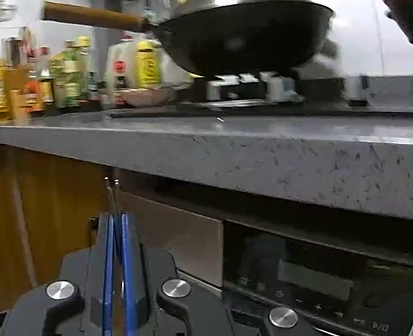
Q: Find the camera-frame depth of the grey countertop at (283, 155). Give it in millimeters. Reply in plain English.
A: In this image, the depth of the grey countertop at (283, 155) is roughly 227 millimeters.
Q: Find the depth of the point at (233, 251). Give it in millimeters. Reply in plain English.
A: In this image, the depth of the point at (233, 251) is roughly 317 millimeters.
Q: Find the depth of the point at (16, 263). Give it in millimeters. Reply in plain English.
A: In this image, the depth of the point at (16, 263) is roughly 805 millimeters.
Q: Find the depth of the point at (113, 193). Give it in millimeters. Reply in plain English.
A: In this image, the depth of the point at (113, 193) is roughly 444 millimeters.
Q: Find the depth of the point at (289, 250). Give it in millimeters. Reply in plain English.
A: In this image, the depth of the point at (289, 250) is roughly 276 millimeters.
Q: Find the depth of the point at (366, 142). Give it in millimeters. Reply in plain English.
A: In this image, the depth of the point at (366, 142) is roughly 186 millimeters.
